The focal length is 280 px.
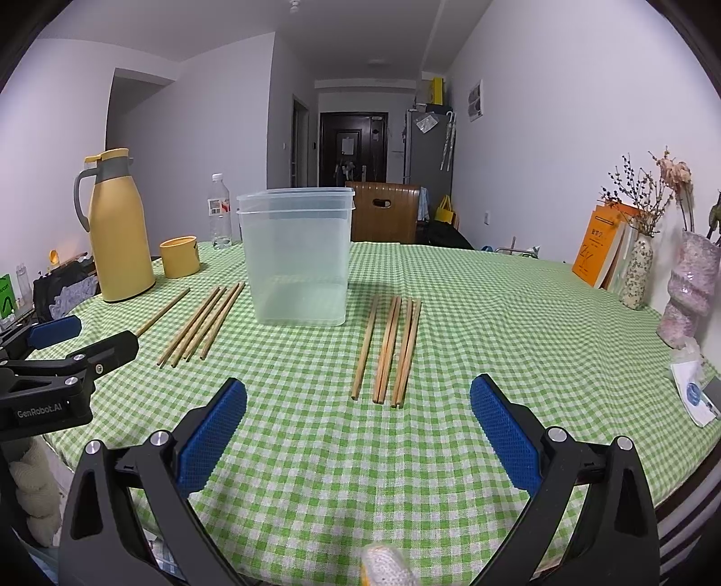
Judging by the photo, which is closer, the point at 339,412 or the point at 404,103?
the point at 339,412

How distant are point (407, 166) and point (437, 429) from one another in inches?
124.97

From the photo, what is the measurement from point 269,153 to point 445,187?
2.012 metres

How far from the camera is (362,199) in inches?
54.51

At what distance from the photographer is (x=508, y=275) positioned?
604 mm

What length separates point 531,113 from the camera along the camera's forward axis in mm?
1025

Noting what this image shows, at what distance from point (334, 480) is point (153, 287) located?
0.553 m

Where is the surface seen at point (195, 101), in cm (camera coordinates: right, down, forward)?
(-188.1, -227.4, 217.8)

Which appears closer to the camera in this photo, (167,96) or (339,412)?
(339,412)

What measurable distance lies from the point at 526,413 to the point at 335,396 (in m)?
0.208

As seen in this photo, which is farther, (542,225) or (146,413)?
(542,225)

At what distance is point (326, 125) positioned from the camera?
13.828 feet

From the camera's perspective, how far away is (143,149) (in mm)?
2400

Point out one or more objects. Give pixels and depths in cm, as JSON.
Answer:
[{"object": "desk", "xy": [496, 325], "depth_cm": 37.7}, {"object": "empty container", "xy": [298, 262], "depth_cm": 33.7}]

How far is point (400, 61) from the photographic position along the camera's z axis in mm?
2774

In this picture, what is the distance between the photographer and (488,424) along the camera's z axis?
88 mm

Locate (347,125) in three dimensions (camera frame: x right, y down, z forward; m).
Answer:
(-0.194, -3.040, 4.204)

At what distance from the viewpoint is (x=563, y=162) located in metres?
0.856
